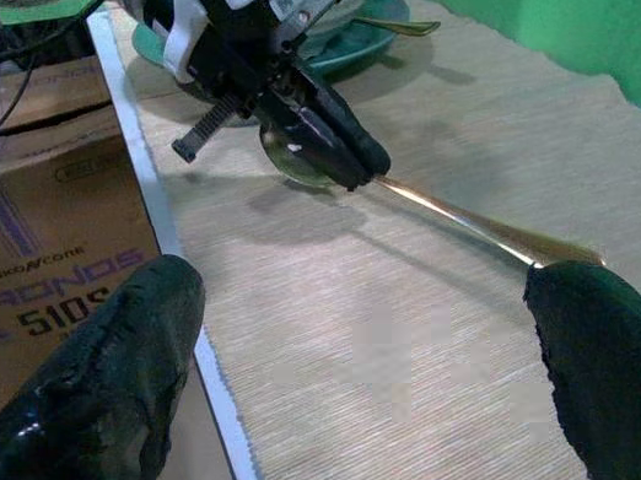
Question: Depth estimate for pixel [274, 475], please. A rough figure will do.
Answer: 18 cm

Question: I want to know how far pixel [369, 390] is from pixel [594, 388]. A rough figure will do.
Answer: 13 cm

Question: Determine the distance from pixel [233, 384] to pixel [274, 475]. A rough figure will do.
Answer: 4 cm

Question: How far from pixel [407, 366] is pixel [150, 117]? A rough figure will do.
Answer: 27 cm

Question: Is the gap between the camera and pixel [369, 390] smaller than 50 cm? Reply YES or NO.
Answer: YES

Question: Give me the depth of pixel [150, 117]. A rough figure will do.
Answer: 37 cm

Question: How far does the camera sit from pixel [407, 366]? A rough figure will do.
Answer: 21 cm

